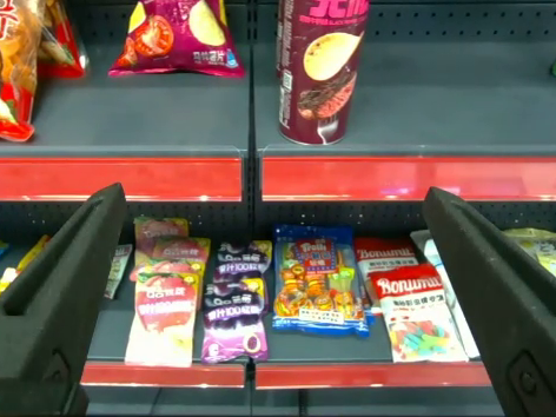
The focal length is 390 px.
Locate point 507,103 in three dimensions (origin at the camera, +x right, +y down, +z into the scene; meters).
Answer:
(0.244, -0.113, 0.433)

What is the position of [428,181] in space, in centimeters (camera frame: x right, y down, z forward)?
(13.3, -2.3, 35.5)

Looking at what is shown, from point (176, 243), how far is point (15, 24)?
0.487m

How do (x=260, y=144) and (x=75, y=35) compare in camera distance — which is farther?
(x=75, y=35)

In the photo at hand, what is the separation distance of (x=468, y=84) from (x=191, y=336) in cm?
53.8

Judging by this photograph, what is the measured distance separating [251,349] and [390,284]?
0.273 meters

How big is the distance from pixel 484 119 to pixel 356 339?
0.410 meters

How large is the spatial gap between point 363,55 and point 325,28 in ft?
0.869

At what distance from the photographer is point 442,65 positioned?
0.519m

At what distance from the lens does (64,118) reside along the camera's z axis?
0.381 metres

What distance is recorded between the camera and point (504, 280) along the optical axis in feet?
0.290

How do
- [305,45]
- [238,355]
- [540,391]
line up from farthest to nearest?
1. [238,355]
2. [305,45]
3. [540,391]

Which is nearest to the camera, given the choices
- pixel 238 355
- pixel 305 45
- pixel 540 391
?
pixel 540 391

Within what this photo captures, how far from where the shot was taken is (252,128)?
0.390 meters

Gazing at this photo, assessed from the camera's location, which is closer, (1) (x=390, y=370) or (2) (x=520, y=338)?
(2) (x=520, y=338)

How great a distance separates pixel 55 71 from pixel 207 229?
42.8 cm

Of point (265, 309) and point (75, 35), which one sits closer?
point (75, 35)

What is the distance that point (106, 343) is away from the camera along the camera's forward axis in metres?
0.623

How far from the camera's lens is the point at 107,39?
0.543 metres

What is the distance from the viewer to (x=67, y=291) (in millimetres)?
78

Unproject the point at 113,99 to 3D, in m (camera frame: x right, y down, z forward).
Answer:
(-0.186, -0.123, 0.421)

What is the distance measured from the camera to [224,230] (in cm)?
81.5

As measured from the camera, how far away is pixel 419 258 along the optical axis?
76.9 centimetres
